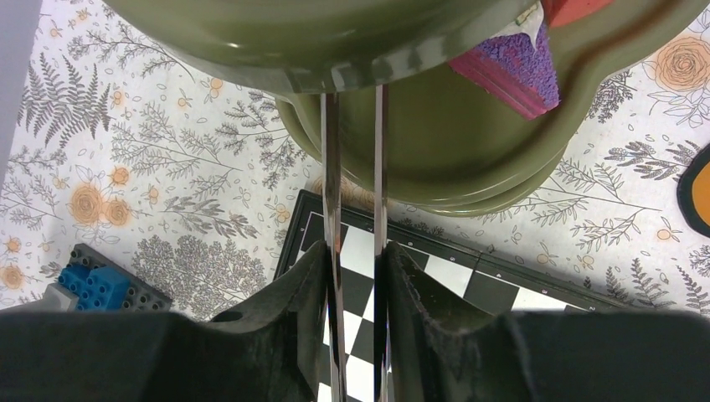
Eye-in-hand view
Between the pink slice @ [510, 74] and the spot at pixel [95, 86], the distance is 421mm.
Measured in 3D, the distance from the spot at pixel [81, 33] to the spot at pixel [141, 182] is 173mm.
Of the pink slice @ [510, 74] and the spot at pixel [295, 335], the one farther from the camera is the pink slice @ [510, 74].
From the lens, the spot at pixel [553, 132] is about 154mm away.
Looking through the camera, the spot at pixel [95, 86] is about 379mm away.
